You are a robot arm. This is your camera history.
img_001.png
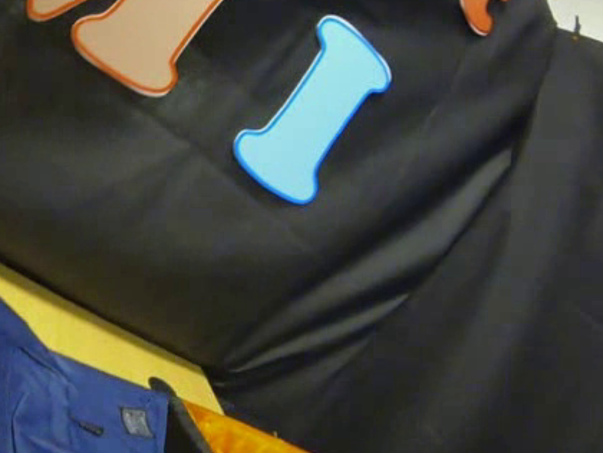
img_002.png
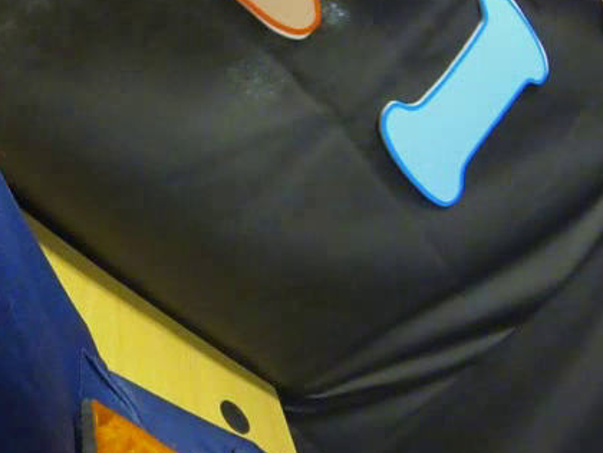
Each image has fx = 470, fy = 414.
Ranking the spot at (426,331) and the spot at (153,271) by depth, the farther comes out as the spot at (426,331).
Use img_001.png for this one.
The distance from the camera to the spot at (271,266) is 72.7cm.
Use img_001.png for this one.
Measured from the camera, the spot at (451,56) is 78.8cm away.
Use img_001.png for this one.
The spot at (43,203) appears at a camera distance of 49.8cm.
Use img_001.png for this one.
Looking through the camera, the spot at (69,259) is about 55.1cm away.
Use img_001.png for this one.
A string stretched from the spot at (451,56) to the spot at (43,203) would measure 75.3cm.
